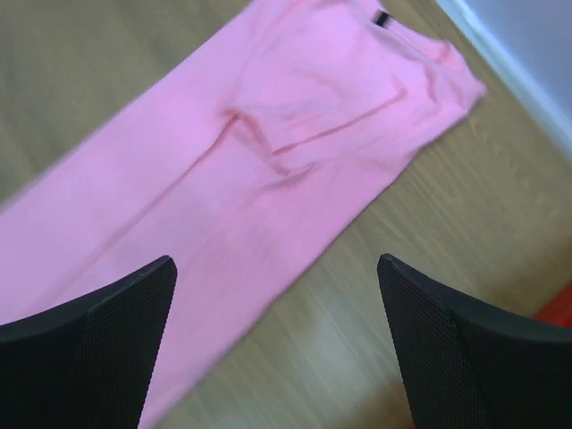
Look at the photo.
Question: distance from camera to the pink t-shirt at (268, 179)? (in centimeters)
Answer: Close to 35 centimeters.

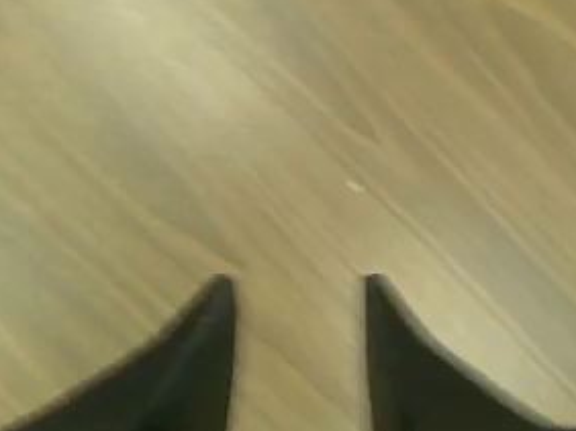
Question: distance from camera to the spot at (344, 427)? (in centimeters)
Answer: Close to 32 centimeters.

